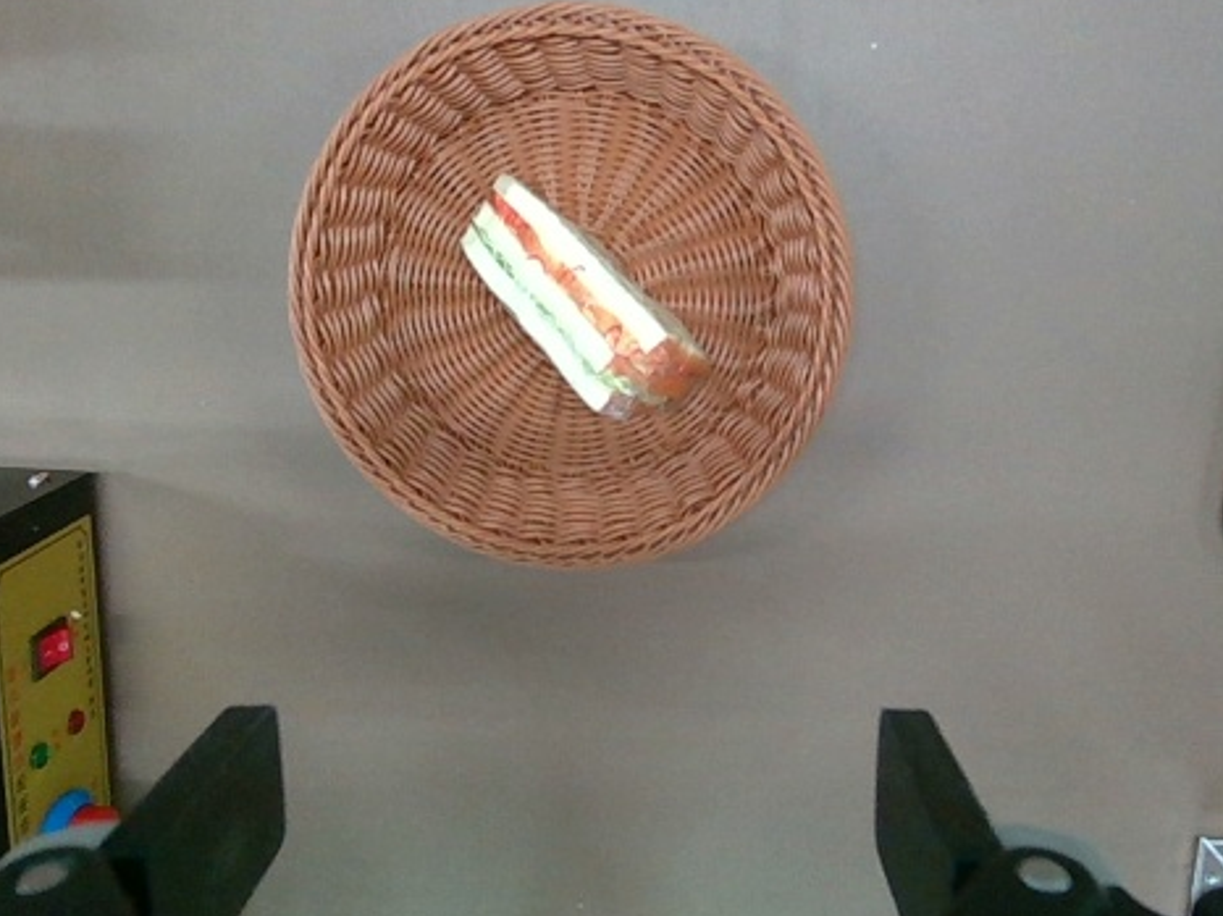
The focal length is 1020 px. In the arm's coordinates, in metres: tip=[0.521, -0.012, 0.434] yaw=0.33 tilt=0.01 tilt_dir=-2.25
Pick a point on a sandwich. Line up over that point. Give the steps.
Sandwich: at (612, 339)
Spot straight below the gripper: (638, 399)
Offset right in the picture ≈ -0.011 m
Offset up in the picture ≈ 0.026 m
Picture right, in the arm's axes = (cos(yaw), sin(yaw)) = (cos(0.33), sin(0.33)) = (0.946, 0.324)
Picture up, in the arm's axes = (-sin(yaw), cos(yaw)) = (-0.324, 0.946)
Move = offset right × picture right + offset up × picture up = -0.011 × (0.946, 0.324) + 0.026 × (-0.324, 0.946) = (-0.019, 0.021) m
Goal = tip + move = (0.521, -0.012) + (-0.019, 0.021) = (0.502, 0.009) m
Distance to move = √((-0.019)² + 0.021²) = 0.028 m
Lined up before moving (within 0.02 m)? 0.028 ≥ 0.02, so no
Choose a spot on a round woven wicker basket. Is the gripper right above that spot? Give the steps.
Round woven wicker basket: at (631, 122)
Spot straight below the gripper: (638, 399)
Offset right in the picture ≈ -0.004 m
Offset up in the picture ≈ 0.133 m
Picture right, in the arm's axes = (cos(yaw), sin(yaw)) = (cos(0.33), sin(0.33)) = (0.946, 0.324)
Picture up, in the arm's axes = (-sin(yaw), cos(yaw)) = (-0.324, 0.946)
Move = offset right × picture right + offset up × picture up = -0.004 × (0.946, 0.324) + 0.133 × (-0.324, 0.946) = (-0.047, 0.125) m
Goal = tip + move = (0.521, -0.012) + (-0.047, 0.125) = (0.474, 0.113) m
Distance to move = √((-0.047)² + 0.125²) = 0.134 m
Lined up (within 0.02 m)? 0.134 ≥ 0.02, so no
